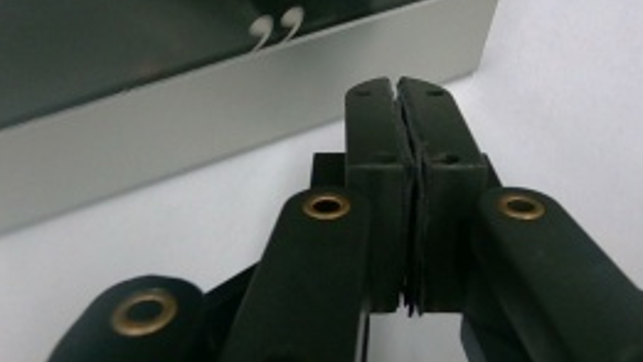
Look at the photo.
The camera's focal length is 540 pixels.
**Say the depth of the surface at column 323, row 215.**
7.4 centimeters

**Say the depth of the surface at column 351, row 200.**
7.6 centimeters

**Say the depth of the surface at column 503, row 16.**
13.8 centimeters

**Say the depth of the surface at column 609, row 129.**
12.9 centimeters

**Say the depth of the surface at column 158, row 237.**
12.6 centimeters

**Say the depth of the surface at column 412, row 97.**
9.7 centimeters

